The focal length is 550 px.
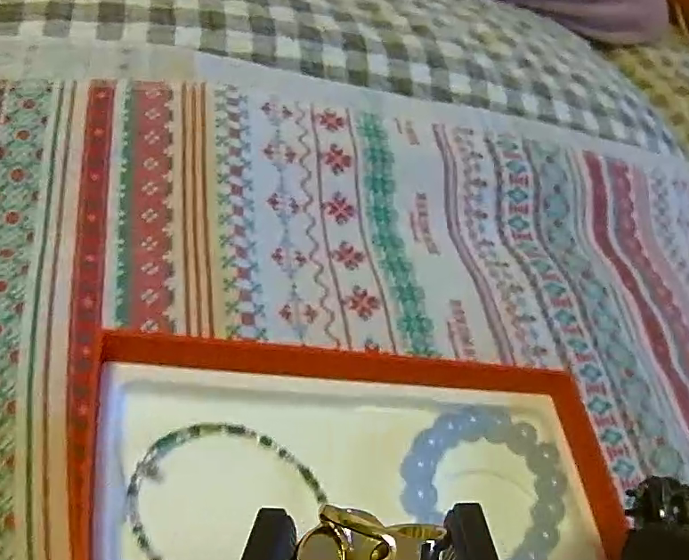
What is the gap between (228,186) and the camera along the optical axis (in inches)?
12.28

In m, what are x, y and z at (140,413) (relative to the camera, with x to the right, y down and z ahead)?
(-0.064, 0.041, 0.189)

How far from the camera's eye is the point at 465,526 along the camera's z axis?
0.310ft

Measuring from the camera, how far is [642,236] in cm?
39.0

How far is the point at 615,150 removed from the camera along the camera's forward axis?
16.26 inches

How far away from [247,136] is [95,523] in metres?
0.225

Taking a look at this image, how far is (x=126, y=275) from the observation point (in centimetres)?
27.0

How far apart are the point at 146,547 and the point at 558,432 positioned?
16.0cm

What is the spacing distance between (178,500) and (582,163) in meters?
0.333

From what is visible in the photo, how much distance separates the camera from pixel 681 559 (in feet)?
0.405

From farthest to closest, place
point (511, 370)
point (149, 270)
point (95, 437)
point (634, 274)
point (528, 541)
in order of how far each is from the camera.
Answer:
1. point (634, 274)
2. point (149, 270)
3. point (511, 370)
4. point (528, 541)
5. point (95, 437)

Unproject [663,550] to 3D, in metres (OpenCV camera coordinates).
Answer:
(0.076, 0.064, 0.128)

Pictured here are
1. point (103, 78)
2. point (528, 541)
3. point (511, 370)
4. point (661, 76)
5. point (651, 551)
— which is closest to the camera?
point (651, 551)

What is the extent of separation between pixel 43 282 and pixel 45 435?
0.075 meters

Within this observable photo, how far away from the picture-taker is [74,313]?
0.812 ft

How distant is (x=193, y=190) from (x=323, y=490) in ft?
0.557

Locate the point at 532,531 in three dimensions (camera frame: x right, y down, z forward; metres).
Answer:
(0.066, 0.088, 0.205)

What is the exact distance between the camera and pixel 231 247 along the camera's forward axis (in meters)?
0.294

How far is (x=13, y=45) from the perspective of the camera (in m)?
0.309

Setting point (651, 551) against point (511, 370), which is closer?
point (651, 551)

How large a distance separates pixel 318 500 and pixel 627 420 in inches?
7.54

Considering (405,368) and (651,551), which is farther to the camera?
(405,368)

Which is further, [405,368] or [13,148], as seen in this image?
[13,148]
